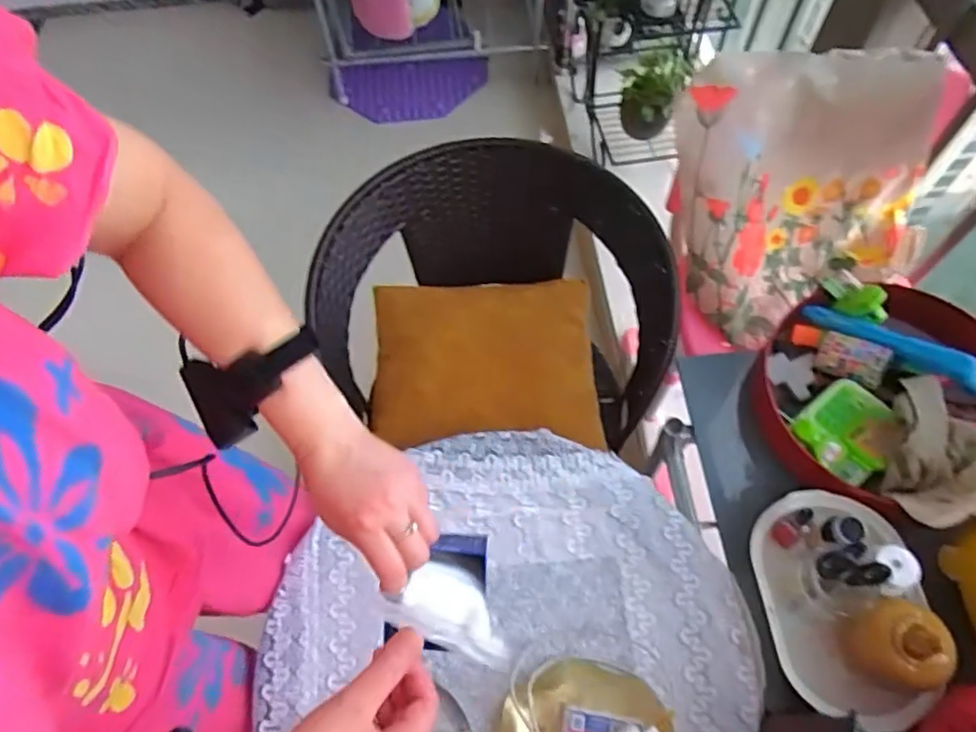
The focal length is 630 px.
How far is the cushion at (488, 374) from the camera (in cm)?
101.1
